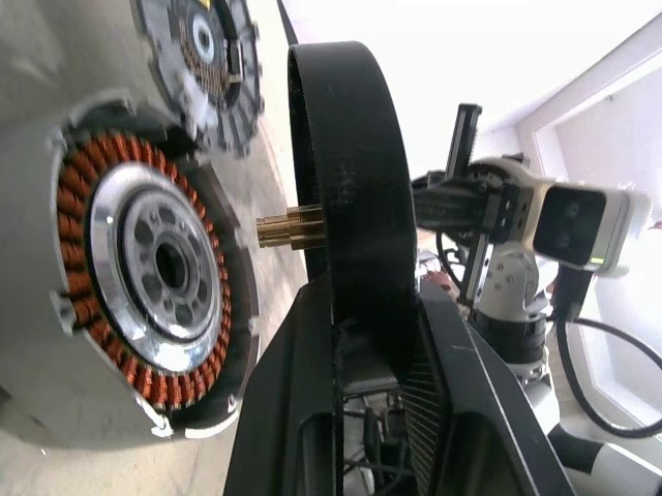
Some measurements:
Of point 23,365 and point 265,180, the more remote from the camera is point 265,180.
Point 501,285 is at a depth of 295 millimetres.
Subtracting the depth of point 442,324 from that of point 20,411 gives 21 millimetres.
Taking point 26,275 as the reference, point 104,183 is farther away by 25 millimetres.
